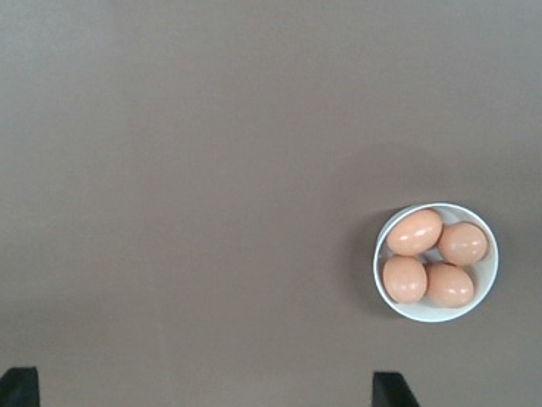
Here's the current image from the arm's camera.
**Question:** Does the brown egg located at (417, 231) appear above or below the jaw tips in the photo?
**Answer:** The brown egg located at (417, 231) appears above the jaw tips in the photo.

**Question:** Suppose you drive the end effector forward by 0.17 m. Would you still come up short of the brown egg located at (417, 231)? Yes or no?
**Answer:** Yes

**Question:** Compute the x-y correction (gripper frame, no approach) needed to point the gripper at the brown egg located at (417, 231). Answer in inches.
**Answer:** It's 6.9 in to the right and 1.4 in down.

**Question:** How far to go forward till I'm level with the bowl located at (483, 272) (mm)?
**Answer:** Looks like 366 mm.

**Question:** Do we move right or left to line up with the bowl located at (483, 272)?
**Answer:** Confirmed: right.

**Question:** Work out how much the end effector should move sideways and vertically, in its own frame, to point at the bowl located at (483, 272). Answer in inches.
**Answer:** To line the gripper up with the bowl located at (483, 272) in its own frame, it should move 9.4 in to the right and 3.0 in down.

